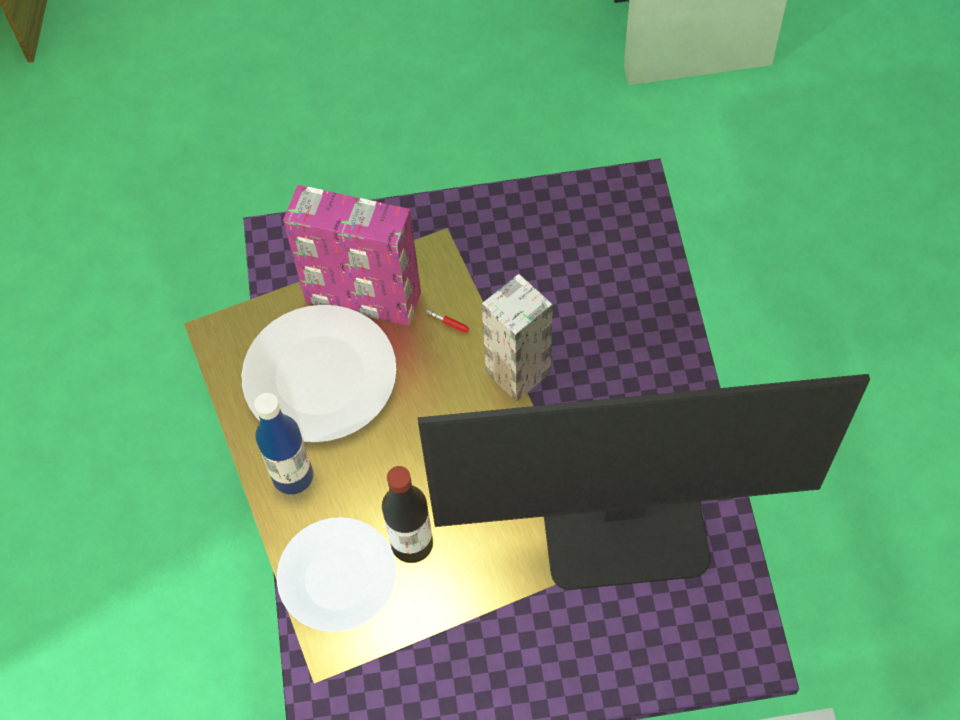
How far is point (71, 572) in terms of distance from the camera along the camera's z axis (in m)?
2.657

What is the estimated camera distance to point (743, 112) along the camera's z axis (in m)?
3.117

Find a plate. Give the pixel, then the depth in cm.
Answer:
(336,574), 195.4 cm

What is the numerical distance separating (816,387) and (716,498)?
1.053ft

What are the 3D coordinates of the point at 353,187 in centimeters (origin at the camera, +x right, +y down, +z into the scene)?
(-27.3, -37.2, 305.4)

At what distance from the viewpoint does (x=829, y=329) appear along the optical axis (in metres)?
2.853

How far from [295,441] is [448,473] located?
10.13 inches

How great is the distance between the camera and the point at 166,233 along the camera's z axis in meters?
3.012

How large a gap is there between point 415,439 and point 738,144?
1.348m

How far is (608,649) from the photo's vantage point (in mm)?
1897

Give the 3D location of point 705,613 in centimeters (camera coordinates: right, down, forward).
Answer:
(30.5, 34.3, 191.6)

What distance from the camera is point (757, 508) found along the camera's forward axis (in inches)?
105.32

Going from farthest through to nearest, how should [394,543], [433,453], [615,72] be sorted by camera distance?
[615,72] → [394,543] → [433,453]

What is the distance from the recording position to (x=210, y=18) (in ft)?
10.804

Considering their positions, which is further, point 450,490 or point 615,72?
point 615,72

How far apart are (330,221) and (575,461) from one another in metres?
0.500

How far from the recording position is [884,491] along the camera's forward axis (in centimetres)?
268.3

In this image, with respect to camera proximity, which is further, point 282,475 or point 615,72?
point 615,72
